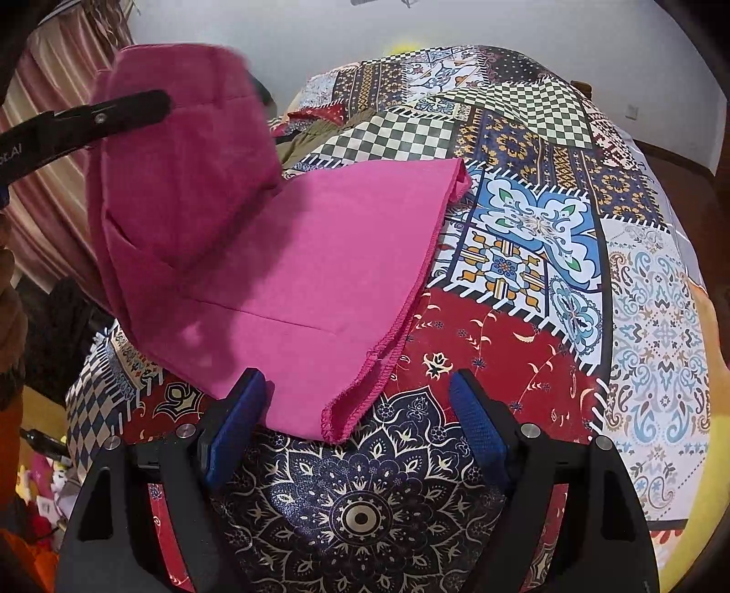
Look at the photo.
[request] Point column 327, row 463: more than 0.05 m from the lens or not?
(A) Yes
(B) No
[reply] (A) Yes
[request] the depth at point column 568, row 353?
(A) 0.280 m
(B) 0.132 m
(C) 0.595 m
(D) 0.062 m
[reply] (B) 0.132 m
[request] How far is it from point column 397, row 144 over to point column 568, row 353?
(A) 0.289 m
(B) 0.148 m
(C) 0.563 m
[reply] (A) 0.289 m
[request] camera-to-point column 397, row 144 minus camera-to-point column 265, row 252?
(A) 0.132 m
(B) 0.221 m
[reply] (A) 0.132 m
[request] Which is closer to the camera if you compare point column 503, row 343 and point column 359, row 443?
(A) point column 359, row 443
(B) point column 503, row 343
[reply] (A) point column 359, row 443
